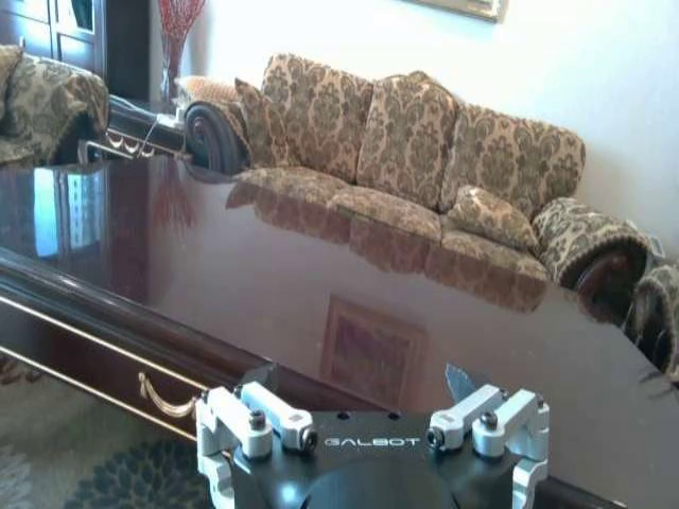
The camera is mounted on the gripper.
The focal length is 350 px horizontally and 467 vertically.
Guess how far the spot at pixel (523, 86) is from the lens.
225.2cm, roughly.
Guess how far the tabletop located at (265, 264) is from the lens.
80.9cm, roughly.
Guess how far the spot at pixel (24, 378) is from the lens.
107.5cm, roughly.
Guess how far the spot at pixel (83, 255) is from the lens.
67.1cm, roughly.
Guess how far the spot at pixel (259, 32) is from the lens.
261.0cm, roughly.
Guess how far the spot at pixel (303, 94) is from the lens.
229.6cm, roughly.
